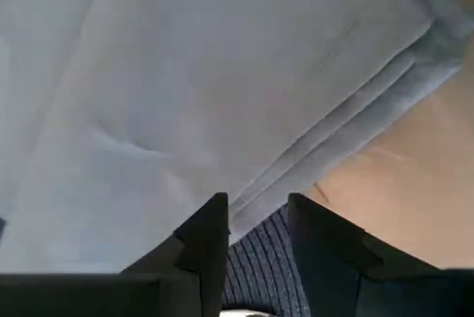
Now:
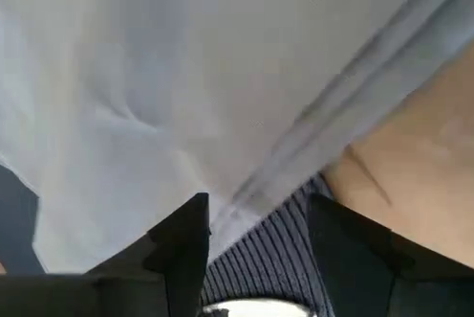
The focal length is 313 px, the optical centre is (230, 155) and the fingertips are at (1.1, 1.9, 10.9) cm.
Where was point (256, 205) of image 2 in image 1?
[239, 224]
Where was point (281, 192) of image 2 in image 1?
[262, 212]
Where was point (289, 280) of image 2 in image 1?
[259, 291]
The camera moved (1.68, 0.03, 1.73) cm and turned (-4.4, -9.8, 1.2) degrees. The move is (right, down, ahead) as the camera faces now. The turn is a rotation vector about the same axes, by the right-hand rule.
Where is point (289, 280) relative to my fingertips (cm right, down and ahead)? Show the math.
Match in image 1: (259, 291)
Lens distortion: small
With the camera's turn undone = (259, 291) rotated by (4.4, 9.8, -1.2) degrees = (315, 266)
Shift in x = 315 - 289 = 26 px
Pixels from centre = 315 - 230 = 85 px
Depth = (focal length * move right - pixels from centre * move ahead) / shift = (313 * 1.68 - 85 * 1.73) / 26 = (525.84 - 147.05) / 26 = 378.79 / 26 = 14.6 cm
Right of the camera = (x - centre x) * depth / focal length = (289 - 230) * 14.6 / 313 = 2.8 cm
Down from the camera = (y - centre y) * depth / focal length = (280 - 155) * 14.6 / 313 = 5.8 cm
From the fingertips = (right, down, depth) - fingertips = (2.8, 5.8, 14.6) - (1.1, 1.9, 10.9) = (1.7, 3.9, 3.7) cm
Between the fingers? no
